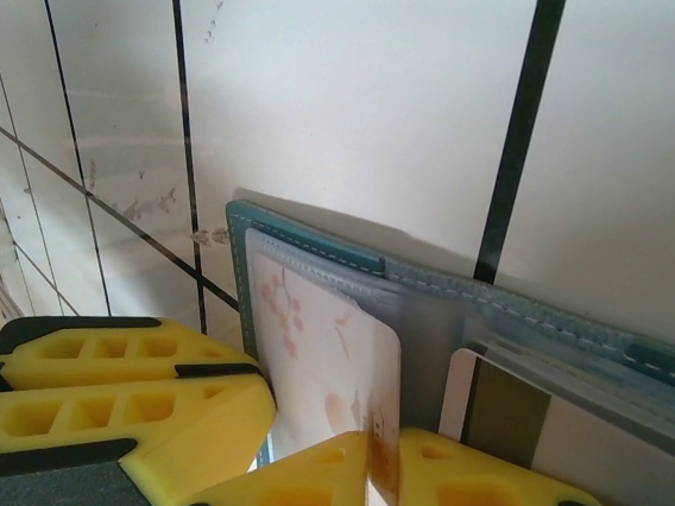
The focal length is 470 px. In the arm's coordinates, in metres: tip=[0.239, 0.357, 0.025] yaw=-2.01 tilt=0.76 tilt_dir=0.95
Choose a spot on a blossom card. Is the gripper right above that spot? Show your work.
Blossom card: at (314, 348)
Spot straight below the gripper: (389, 450)
Gap right in the image ≈ -0.027 m
Gap up in the image ≈ 0.013 m
Image right, in the arm's axes = (cos(yaw), sin(yaw)) = (cos(-2.01), sin(-2.01)) = (-0.425, -0.905)
Image up, in the arm's axes = (-sin(yaw), cos(yaw)) = (0.905, -0.425)
Move = gap right × image right + gap up × image up = -0.027 × (-0.425, -0.905) + 0.013 × (0.905, -0.425) = (0.023, 0.019) m
Target = tip + move = (0.239, 0.357) + (0.023, 0.019) = (0.262, 0.376) m
Length of the move = √(0.023² + 0.019²) = 0.030 m
Lined up (within 0.02 m)? 0.030 ≥ 0.02, so no
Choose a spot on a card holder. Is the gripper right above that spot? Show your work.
Card holder: at (553, 318)
Spot straight below the gripper: (389, 450)
Gap right in the image ≈ 0.026 m
Gap up in the image ≈ 0.033 m
Image right, in the arm's axes = (cos(yaw), sin(yaw)) = (cos(-2.01), sin(-2.01)) = (-0.425, -0.905)
Image up, in the arm's axes = (-sin(yaw), cos(yaw)) = (0.905, -0.425)
Move = gap right × image right + gap up × image up = 0.026 × (-0.425, -0.905) + 0.033 × (0.905, -0.425) = (0.019, -0.038) m
Target = tip + move = (0.239, 0.357) + (0.019, -0.038) = (0.258, 0.319) m
Length of the move = √(0.019² + (-0.038)²) = 0.042 m
Lined up (within 0.02 m)? 0.042 ≥ 0.02, so no
